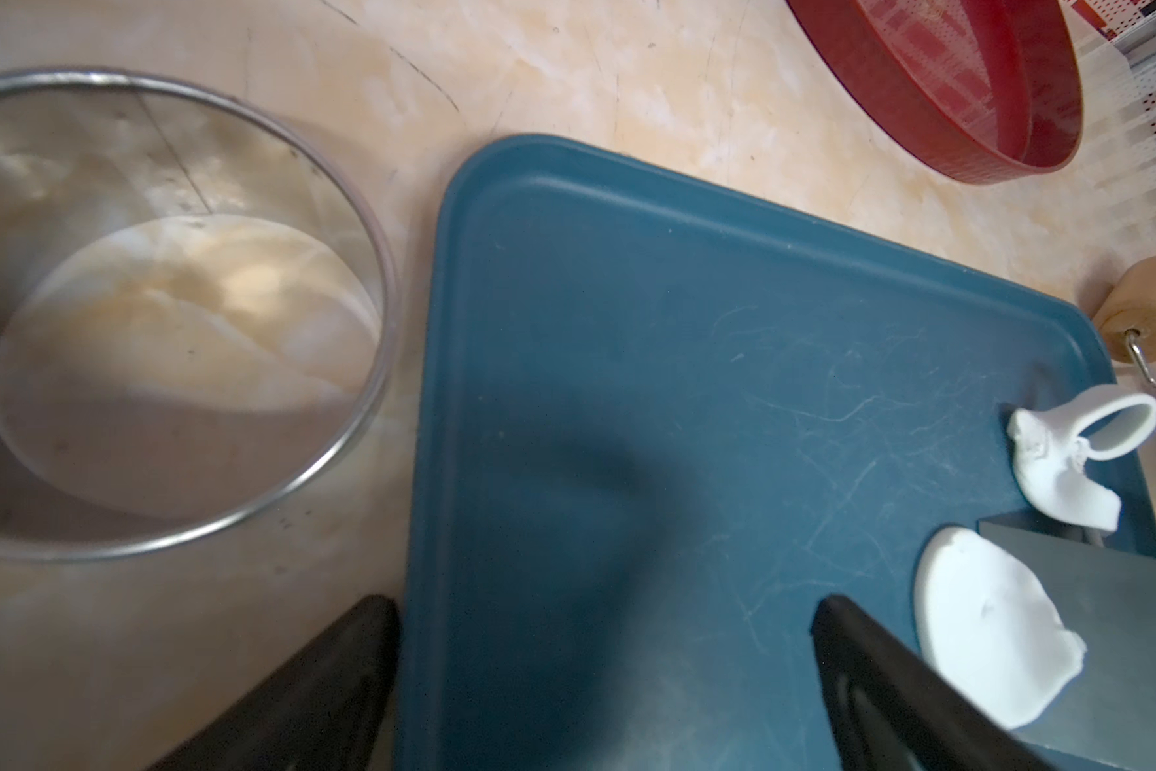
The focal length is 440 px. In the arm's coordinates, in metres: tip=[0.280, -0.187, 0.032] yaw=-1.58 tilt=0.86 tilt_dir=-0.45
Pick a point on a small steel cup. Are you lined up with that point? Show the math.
Small steel cup: pixel (190, 154)
Going straight down, the gripper lands at: (570, 608)
Gap right in the picture ~ -0.085 m
Gap up in the picture ~ 0.082 m
Picture right, in the arm's axes = (cos(yaw), sin(yaw)) = (cos(-1.58), sin(-1.58)) = (-0.009, -1.000)
Picture up, in the arm's axes = (-sin(yaw), cos(yaw)) = (1.000, -0.009)
Move = gap right * picture right + gap up * picture up = -0.085 * (-0.009, -1.000) + 0.082 * (1.000, -0.009) = (0.083, 0.084) m
New position = tip + move = (0.280, -0.187) + (0.083, 0.084) = (0.363, -0.103) m
Distance to move = sqrt(0.083**2 + 0.084**2) = 0.118 m
Lined up (within 0.02 m)? 0.118 >= 0.02, so no
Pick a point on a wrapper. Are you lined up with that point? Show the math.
Wrapper: pixel (985, 637)
Going straight down, the gripper lands at: (570, 608)
Gap right in the picture ~ 0.160 m
Gap up in the picture ~ -0.021 m
Picture right, in the arm's axes = (cos(yaw), sin(yaw)) = (cos(-1.58), sin(-1.58)) = (-0.009, -1.000)
Picture up, in the arm's axes = (-sin(yaw), cos(yaw)) = (1.000, -0.009)
Move = gap right * picture right + gap up * picture up = 0.160 * (-0.009, -1.000) + (-0.021) * (1.000, -0.009) = (-0.022, -0.160) m
New position = tip + move = (0.280, -0.187) + (-0.022, -0.160) = (0.258, -0.347) m
Distance to move = sqrt((-0.022)**2 + (-0.160)**2) = 0.162 m
Lined up (within 0.02 m)? 0.162 >= 0.02, so no
